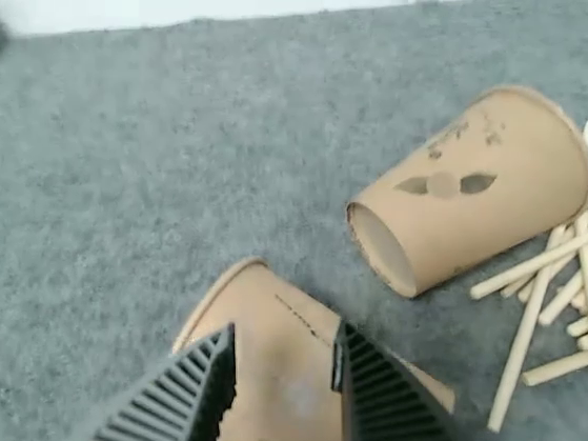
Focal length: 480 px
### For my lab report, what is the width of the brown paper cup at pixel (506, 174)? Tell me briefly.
5.4 cm, roughly.

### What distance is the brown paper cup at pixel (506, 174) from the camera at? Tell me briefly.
17.9 cm.

